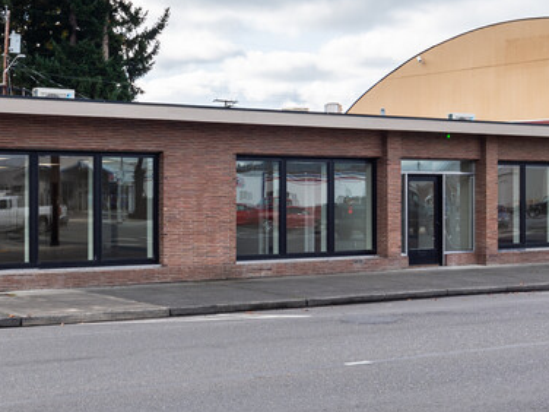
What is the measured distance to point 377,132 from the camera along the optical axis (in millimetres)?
23661

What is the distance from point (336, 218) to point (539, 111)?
52.8 feet

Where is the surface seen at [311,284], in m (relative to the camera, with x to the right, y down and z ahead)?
(0.71, 1.49, 20.20)

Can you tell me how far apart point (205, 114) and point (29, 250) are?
4.27 metres

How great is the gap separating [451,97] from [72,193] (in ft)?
76.1

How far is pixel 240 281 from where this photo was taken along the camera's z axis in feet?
67.8

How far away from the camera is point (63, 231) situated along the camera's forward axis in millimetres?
19329

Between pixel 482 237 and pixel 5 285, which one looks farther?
pixel 482 237

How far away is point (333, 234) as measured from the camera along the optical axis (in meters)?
23.2

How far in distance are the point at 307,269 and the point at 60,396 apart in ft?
44.6

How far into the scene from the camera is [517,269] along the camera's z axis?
2446 cm

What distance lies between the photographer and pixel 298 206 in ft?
74.1

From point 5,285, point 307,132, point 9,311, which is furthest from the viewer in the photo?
point 307,132

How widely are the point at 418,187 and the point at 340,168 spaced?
2472 mm

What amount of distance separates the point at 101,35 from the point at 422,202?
1766 cm

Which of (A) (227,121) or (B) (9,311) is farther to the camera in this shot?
(A) (227,121)

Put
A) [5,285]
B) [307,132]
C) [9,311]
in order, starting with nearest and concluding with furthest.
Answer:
[9,311] < [5,285] < [307,132]

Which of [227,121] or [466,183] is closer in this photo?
[227,121]

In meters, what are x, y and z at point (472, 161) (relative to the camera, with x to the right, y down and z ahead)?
(4.85, -1.11, 25.76)

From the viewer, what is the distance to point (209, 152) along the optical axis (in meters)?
21.0

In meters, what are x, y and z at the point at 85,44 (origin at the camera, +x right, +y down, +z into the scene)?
(-6.85, -5.84, 37.14)

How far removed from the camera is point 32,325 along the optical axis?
14803 mm

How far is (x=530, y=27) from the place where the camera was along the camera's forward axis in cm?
3703
